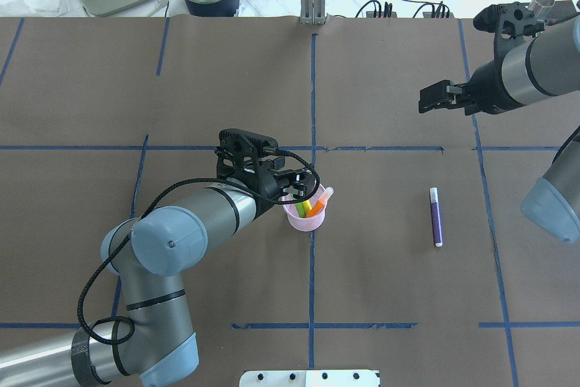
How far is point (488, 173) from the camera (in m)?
0.879
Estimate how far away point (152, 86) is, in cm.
95.4
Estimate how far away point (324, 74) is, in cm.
97.4
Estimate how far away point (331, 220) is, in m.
0.831
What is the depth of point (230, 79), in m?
0.972
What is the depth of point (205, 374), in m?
0.724
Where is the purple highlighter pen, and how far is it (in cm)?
(437, 221), 82.8 cm
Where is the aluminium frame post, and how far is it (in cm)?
(312, 12), 99.3 cm
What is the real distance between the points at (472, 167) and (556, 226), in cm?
47.9
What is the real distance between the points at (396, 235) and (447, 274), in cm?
13.4
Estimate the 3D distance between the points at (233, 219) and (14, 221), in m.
0.654
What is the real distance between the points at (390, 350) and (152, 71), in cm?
88.1
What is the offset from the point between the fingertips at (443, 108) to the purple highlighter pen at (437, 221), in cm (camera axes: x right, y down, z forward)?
4.3, 20.9, 17.5
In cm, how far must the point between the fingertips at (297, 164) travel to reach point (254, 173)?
18.1
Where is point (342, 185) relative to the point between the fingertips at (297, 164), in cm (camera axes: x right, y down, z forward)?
9.3, 3.4, 16.7
